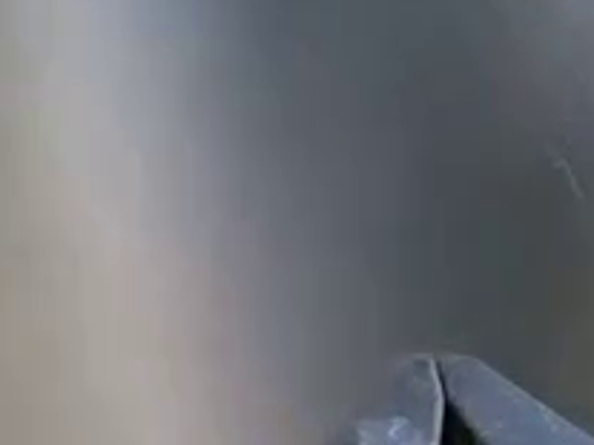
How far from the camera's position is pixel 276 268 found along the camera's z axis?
139 mm

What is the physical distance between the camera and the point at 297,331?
13.3 centimetres

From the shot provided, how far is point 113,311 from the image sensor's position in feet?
0.437

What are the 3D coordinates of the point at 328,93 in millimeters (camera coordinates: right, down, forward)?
(6, -22, 159)

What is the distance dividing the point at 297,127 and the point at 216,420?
5.2 cm

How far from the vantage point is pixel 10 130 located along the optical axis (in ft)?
0.493

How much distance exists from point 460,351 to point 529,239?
0.024 meters

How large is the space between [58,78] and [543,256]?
0.277 feet

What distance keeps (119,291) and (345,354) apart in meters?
0.034

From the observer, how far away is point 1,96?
0.154 m

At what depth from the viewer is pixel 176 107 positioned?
0.155m

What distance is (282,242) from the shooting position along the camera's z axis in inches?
5.57

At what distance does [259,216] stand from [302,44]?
0.038 m

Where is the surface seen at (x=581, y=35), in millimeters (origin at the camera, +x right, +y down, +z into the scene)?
(54, -35, 174)

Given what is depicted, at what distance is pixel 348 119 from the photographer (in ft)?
0.512

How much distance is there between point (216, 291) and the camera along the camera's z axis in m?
0.136

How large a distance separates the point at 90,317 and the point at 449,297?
5.2 cm

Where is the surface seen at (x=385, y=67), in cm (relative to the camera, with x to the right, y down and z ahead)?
(1.6, -2.7, 16.3)
